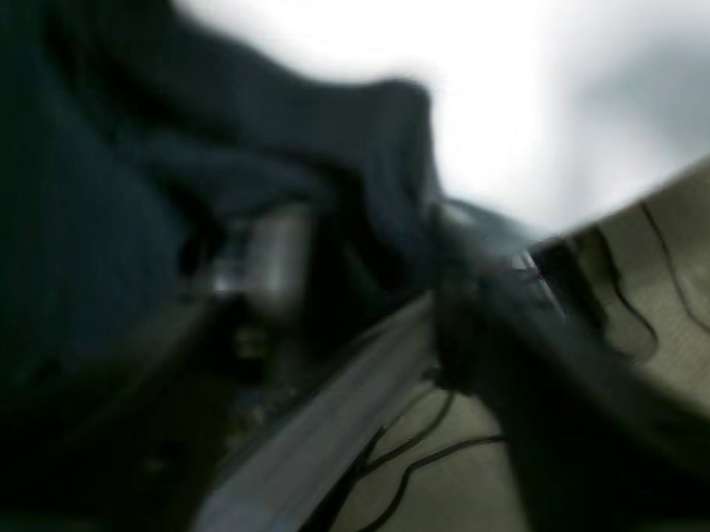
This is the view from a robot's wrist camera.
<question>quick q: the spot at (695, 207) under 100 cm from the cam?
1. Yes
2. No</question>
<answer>1</answer>
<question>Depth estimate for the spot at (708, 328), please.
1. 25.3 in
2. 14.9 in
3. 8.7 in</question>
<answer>1</answer>
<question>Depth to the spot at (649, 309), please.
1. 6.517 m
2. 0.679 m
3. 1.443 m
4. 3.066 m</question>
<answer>2</answer>
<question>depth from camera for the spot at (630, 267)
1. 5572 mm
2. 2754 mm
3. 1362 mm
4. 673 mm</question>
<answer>4</answer>
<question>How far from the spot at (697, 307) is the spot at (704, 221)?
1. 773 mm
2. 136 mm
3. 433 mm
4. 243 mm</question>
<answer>2</answer>
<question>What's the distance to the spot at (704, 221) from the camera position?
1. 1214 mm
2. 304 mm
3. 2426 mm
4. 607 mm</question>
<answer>4</answer>
